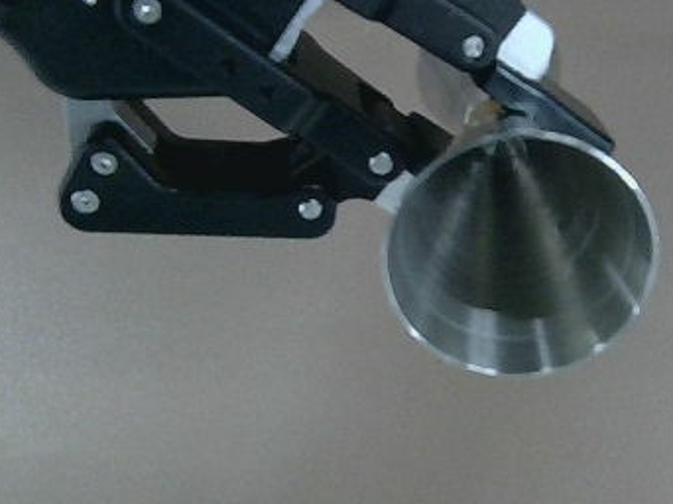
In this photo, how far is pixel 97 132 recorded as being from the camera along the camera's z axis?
0.641 ft

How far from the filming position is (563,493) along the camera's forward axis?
40.1 centimetres

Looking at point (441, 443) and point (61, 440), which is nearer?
point (441, 443)

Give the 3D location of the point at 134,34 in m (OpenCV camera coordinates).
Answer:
(-0.038, -0.042, 0.177)

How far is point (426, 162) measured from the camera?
0.20m

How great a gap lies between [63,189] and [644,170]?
0.26 m

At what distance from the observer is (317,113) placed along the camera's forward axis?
0.622 feet

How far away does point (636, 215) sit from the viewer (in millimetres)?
153

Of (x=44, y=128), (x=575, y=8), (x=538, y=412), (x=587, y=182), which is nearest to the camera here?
(x=587, y=182)

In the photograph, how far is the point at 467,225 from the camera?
176mm

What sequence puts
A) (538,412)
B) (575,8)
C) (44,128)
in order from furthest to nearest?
1. (44,128)
2. (538,412)
3. (575,8)

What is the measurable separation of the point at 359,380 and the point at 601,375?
0.11 m

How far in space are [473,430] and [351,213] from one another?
0.365 ft

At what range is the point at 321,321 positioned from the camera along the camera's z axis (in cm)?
41.3

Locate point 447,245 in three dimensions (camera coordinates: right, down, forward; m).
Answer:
(0.021, -0.001, 0.174)

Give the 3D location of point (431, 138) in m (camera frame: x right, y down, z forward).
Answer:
(0.022, -0.026, 0.209)

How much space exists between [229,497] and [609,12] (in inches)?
10.91

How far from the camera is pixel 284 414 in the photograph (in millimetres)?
423

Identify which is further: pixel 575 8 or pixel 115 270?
pixel 115 270

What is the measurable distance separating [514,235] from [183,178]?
0.07 metres

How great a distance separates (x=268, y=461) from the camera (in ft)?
1.40

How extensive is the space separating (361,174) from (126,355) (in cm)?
26.5
